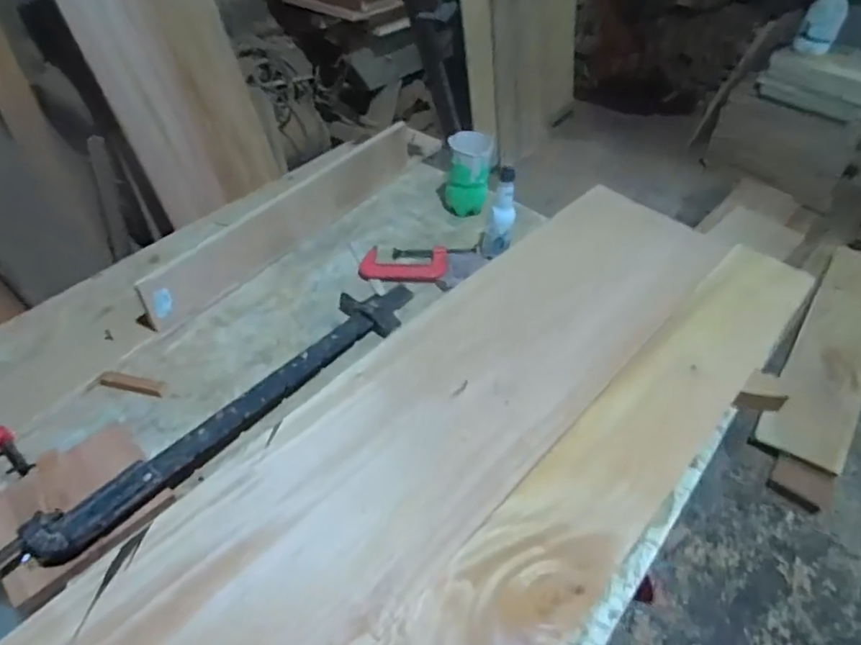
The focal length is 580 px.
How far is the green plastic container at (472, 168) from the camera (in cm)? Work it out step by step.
Endpoints: (472, 130), (466, 216)
True size ≈ 18.3 cm
Size in the image = sqrt((472 - 466)^2 + (216 - 130)^2) = 86 px
Depth = focal length * true size / size in the image = 580 * 18.3 / 86 = 123.4 cm
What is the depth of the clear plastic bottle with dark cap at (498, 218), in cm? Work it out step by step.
Endpoints: (514, 169), (488, 258)
True size ≈ 17.6 cm
Size in the image = sqrt((514 - 488)^2 + (258 - 169)^2) = 93 px
Depth = focal length * true size / size in the image = 580 * 17.6 / 93 = 109.8 cm
